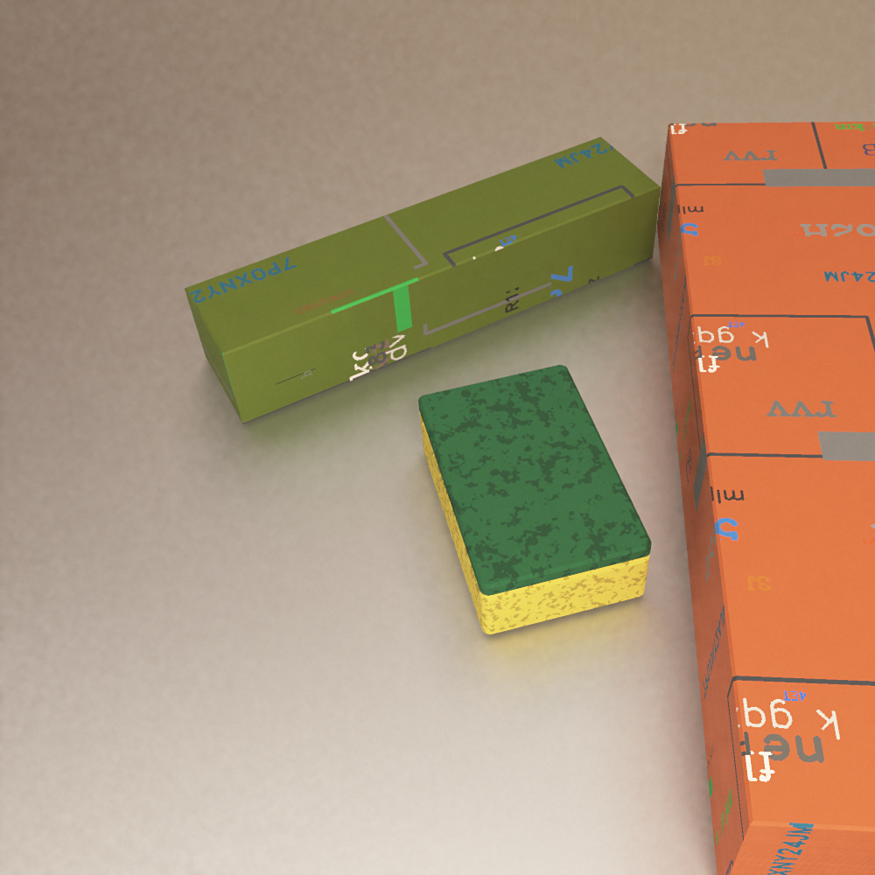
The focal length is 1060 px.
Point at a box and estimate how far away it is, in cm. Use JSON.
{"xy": [422, 276], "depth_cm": 41.8}
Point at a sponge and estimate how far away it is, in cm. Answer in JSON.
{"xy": [532, 499], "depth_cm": 35.3}
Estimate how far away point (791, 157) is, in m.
0.431
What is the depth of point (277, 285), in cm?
41.9
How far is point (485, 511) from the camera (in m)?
0.350
